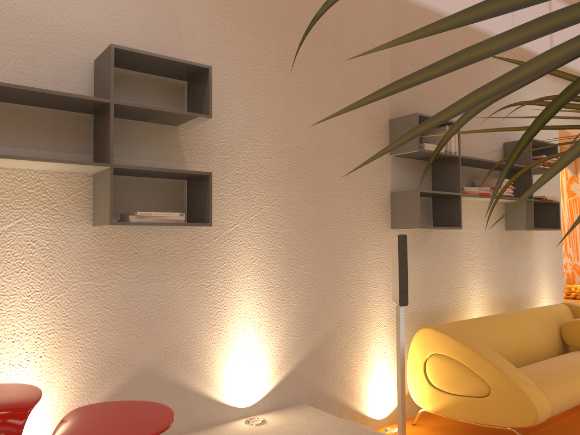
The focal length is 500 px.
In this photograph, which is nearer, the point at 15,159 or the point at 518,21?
the point at 15,159

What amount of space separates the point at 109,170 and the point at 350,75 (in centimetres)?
188

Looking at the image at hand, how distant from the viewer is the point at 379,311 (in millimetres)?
3475

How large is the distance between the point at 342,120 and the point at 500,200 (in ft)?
5.86

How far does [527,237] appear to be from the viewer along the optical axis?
15.4 feet

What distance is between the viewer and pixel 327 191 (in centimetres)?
323

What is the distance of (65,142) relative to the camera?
7.51 ft

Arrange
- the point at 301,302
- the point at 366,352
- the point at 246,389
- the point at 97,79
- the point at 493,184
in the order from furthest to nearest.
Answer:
the point at 493,184
the point at 366,352
the point at 301,302
the point at 246,389
the point at 97,79

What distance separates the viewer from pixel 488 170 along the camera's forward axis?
14.3ft

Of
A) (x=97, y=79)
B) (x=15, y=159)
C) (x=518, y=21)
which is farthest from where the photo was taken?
(x=518, y=21)

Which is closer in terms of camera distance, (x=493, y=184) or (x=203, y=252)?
(x=203, y=252)

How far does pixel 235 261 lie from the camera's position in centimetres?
280

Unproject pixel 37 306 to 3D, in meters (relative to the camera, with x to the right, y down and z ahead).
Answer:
(-1.10, 0.39, 2.19)

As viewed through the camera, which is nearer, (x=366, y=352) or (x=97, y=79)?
(x=97, y=79)

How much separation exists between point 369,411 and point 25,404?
2.31m

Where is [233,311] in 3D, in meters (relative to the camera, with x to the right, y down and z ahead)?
(-0.31, 0.52, 2.78)

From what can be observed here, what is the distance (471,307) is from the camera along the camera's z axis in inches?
162

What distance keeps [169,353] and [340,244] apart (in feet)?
4.25

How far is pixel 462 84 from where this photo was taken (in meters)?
4.18

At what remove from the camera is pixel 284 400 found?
2963 mm

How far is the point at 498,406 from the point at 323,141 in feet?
6.21

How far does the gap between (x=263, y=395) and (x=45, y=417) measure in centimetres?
115

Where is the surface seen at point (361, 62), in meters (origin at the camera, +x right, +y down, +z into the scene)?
(0.49, -1.07, 3.46)
